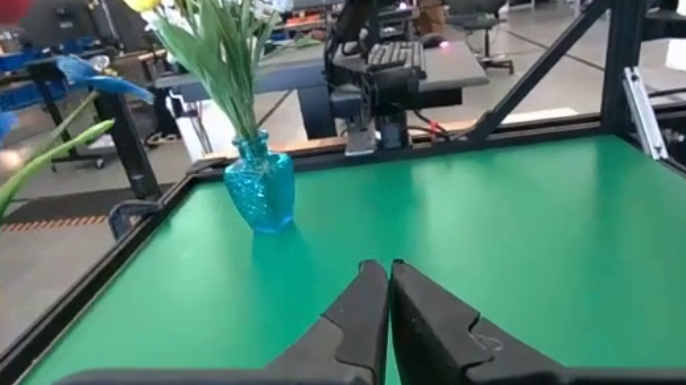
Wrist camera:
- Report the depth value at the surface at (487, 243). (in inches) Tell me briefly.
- The surface at (487, 243) sits about 18.2 in away.
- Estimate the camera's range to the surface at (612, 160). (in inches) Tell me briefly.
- Close to 23.4 in.
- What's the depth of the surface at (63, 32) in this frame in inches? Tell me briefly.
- Depth: 137.6 in.
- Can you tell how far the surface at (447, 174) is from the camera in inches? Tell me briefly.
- It's roughly 25.1 in from the lens.
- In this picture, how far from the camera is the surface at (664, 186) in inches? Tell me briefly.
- Maybe 20.1 in.
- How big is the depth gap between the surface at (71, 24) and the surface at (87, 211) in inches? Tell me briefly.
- Roughly 21.1 in farther from the camera.
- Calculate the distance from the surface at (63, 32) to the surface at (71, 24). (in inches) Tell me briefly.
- Roughly 3.6 in in a straight line.
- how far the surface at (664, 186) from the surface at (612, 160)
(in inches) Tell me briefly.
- It comes to 3.7 in.
